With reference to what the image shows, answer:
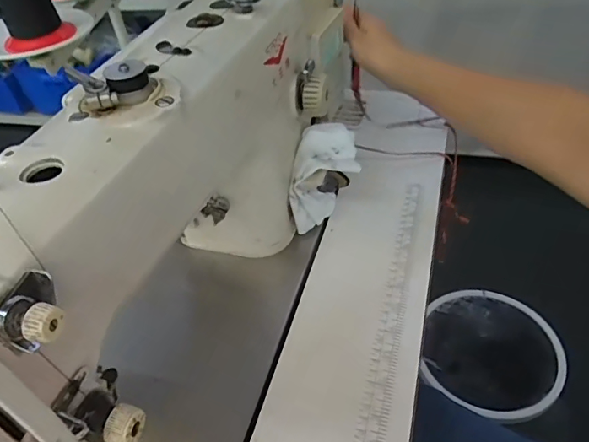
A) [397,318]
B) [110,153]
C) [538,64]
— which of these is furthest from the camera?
[538,64]

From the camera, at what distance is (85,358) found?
0.242m

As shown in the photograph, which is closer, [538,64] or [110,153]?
[110,153]

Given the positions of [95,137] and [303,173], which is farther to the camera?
[303,173]

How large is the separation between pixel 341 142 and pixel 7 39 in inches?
13.19

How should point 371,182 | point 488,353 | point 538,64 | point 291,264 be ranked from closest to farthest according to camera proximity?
point 291,264
point 371,182
point 488,353
point 538,64

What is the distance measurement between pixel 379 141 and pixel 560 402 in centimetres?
59.9

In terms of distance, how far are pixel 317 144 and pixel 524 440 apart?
40.9 centimetres

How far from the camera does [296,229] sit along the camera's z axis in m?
0.499

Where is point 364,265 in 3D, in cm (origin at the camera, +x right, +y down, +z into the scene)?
(7.0, 4.4, 47.3)

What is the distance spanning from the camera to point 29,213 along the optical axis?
216 millimetres

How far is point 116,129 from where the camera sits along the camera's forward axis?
0.853 ft

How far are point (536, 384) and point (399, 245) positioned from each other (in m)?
0.759

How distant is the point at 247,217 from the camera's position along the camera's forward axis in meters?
0.451

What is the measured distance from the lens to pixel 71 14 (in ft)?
1.541

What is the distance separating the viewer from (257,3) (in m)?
0.371

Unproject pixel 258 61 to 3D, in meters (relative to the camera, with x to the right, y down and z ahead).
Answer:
(-0.027, -0.122, 0.363)

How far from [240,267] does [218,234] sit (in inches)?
1.64

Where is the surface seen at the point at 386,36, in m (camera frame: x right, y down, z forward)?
(0.096, -0.192, 0.495)

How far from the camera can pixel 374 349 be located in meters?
0.401

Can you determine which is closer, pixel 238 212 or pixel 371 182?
pixel 238 212

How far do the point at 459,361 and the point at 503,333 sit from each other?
0.467 feet

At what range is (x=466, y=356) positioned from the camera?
1.092m
